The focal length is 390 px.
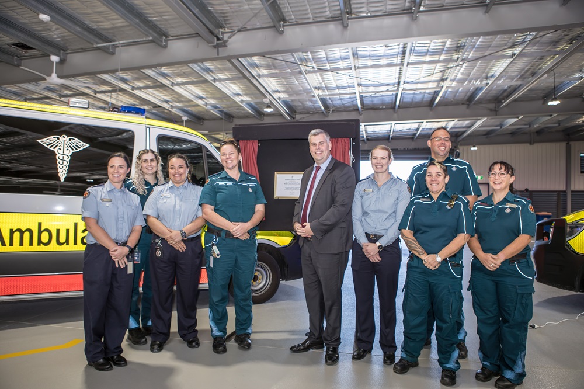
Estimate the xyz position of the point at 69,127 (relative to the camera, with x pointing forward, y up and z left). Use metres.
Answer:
(3.99, 0.69, 2.30)

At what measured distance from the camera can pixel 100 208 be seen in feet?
9.63

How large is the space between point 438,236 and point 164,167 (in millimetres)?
3022

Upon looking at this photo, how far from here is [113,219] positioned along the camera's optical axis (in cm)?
296

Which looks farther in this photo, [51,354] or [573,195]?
[573,195]

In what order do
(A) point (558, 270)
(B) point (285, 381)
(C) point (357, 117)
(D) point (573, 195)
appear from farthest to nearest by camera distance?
(D) point (573, 195), (C) point (357, 117), (A) point (558, 270), (B) point (285, 381)

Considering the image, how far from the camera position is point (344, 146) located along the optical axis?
3.86 metres

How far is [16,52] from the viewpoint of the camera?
834 centimetres

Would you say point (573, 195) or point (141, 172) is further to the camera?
point (573, 195)

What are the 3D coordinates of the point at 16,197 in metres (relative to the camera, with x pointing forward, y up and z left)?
(3.67, -0.03, 2.62)

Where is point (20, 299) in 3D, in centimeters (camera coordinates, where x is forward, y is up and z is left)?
(374, -102, 263)

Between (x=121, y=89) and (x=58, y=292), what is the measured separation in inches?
315

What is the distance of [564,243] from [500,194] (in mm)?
2658

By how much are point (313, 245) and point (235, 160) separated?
1001 millimetres

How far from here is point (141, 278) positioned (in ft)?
13.1

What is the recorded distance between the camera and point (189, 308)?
11.2ft

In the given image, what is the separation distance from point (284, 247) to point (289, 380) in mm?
2165

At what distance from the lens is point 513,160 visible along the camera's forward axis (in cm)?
1898

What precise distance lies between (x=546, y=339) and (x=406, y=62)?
6.38 meters

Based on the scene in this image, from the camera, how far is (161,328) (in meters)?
3.36

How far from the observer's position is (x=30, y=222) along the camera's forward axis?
372 cm

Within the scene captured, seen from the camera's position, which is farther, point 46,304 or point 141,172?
point 46,304

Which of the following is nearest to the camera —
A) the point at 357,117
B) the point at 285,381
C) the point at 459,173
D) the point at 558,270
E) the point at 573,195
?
the point at 285,381
